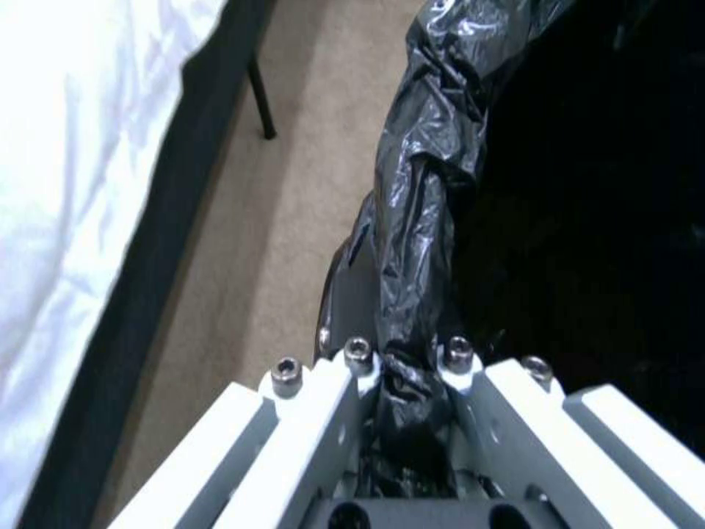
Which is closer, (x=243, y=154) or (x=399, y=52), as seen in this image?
(x=243, y=154)

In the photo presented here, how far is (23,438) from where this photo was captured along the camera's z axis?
0.632ft

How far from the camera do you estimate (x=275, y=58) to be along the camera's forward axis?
3.023 feet

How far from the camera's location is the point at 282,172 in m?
0.73

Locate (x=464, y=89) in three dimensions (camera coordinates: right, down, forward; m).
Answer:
(0.036, -0.040, 0.111)

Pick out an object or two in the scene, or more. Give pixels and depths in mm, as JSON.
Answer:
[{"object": "bag", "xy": [419, 242], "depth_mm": 102}]

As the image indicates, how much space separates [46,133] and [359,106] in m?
0.68

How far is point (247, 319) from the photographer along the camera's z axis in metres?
0.59

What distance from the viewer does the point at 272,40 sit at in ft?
3.16

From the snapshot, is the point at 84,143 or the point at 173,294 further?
the point at 173,294

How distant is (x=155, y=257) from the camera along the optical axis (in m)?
0.36

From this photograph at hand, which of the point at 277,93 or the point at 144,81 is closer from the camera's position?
the point at 144,81

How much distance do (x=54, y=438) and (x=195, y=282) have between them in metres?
0.38

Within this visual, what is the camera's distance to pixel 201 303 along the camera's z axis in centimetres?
60.6

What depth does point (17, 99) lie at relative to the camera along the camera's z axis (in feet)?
0.58

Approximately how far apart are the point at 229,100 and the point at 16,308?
391 millimetres

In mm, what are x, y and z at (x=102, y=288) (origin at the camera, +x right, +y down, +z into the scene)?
(-168, 14, 244)

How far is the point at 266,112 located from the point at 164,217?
1.395 ft
